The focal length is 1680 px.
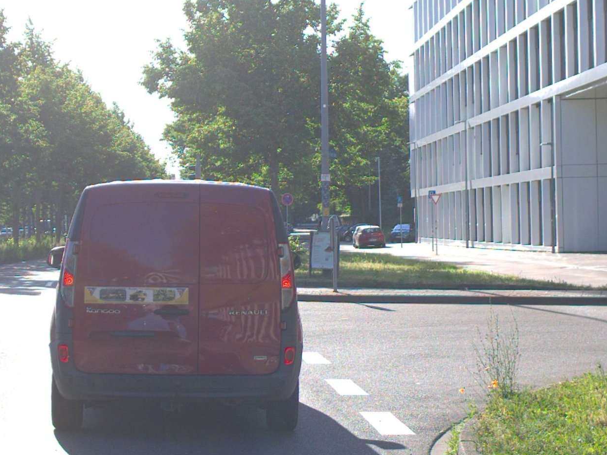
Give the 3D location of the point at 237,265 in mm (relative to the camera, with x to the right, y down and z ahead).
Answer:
(-434, 246, 11033)

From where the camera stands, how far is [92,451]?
35.9 feet

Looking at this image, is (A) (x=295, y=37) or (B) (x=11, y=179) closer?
(A) (x=295, y=37)

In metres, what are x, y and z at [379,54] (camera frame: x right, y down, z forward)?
(2.37, -5.40, 52.55)

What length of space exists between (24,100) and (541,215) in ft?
86.2

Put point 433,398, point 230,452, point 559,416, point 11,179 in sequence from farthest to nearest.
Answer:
1. point 11,179
2. point 433,398
3. point 559,416
4. point 230,452

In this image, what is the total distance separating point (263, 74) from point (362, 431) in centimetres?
4132

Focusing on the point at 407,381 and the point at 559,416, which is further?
the point at 407,381

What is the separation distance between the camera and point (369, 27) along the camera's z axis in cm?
5579

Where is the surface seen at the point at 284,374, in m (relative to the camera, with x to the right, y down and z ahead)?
(-0.13, 0.96, 11.05)

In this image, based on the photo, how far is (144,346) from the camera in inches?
433

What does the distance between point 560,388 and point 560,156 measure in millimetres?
59477

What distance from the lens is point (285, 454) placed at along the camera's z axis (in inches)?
426

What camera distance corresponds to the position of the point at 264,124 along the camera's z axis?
51.7m

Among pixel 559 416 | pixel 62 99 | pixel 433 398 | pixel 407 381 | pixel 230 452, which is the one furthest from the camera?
pixel 62 99

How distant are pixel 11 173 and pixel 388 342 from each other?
45.2 metres

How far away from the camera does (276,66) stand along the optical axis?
5272cm

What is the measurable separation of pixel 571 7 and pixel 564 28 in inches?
128

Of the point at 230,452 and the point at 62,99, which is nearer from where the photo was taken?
the point at 230,452

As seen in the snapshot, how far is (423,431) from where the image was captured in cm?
1219

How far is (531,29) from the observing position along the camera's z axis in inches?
3081

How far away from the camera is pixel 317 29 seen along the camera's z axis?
2276 inches

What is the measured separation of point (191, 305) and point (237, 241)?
519mm
